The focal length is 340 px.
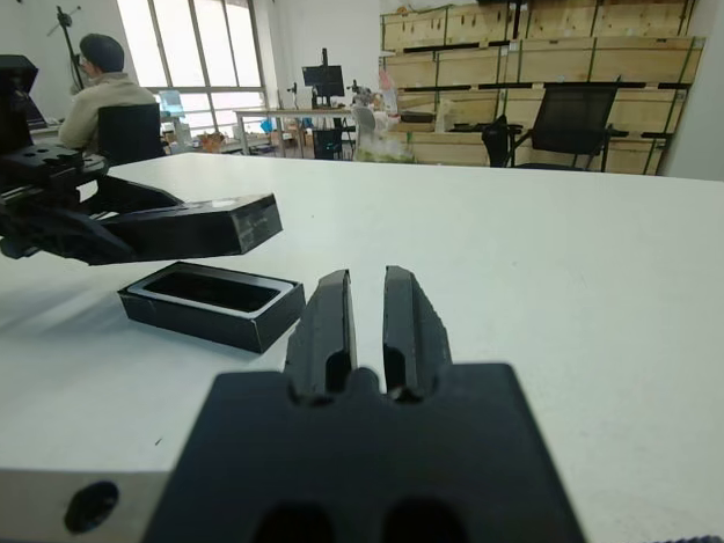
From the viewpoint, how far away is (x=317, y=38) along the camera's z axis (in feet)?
13.038

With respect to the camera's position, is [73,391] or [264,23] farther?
[264,23]

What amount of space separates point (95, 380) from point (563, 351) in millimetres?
245

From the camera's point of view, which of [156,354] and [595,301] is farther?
[595,301]

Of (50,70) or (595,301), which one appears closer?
(595,301)

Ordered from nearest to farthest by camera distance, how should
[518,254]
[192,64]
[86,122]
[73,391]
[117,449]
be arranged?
[117,449], [73,391], [518,254], [86,122], [192,64]

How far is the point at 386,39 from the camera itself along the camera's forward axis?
270.9 cm

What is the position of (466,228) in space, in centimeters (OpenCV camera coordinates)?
(11.0, -4.5, 36.1)

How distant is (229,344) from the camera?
0.196m

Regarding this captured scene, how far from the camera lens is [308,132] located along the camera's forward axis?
402.3cm

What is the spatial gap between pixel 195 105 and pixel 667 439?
491.2 cm

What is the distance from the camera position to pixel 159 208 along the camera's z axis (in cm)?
25.9

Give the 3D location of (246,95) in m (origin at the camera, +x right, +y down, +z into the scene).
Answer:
(-1.527, -2.321, 4.726)

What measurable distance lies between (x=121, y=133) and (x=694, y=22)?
10.680 feet

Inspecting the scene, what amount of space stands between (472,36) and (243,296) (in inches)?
112.85

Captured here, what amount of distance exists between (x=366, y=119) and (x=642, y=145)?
5.947ft

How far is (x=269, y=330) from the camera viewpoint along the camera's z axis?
0.637ft

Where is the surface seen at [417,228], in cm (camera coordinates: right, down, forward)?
(5.9, -4.5, 36.7)

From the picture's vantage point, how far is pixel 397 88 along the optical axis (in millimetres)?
2768

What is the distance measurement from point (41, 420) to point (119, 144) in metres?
2.172

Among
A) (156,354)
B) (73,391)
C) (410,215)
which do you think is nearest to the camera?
(73,391)

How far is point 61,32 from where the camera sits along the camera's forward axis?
9.299 feet

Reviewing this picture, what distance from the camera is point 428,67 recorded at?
2.613 m
